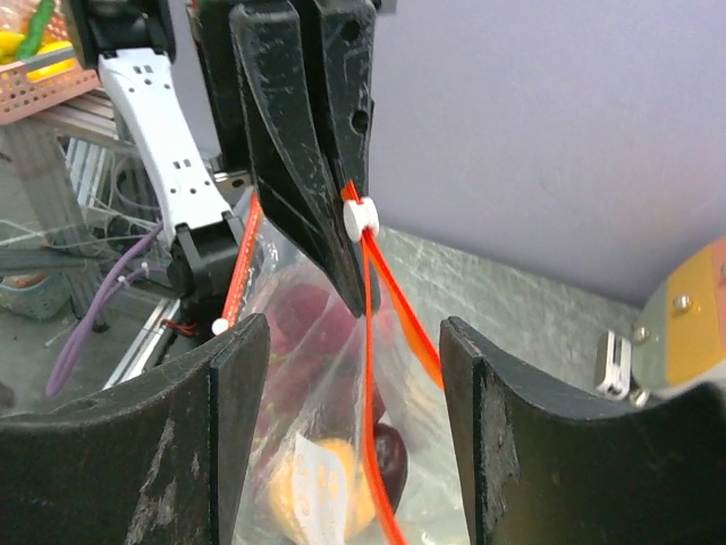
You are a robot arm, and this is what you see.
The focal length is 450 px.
Question: What's the distance to the spot at pixel [323, 80] from the camera position, in mm? No need to be exact. Answer in a sentence.
Answer: I'd say 166 mm.

Question: What's the distance to the spot at pixel [183, 48] from the camera position, in mm? No need to be exact. Answer in a sentence.
Answer: I'd say 634 mm.

Question: What's the distance to the spot at pixel [191, 55] from the camera position, in mm? No need to be exact. Answer in a sentence.
Answer: I'd say 638 mm.

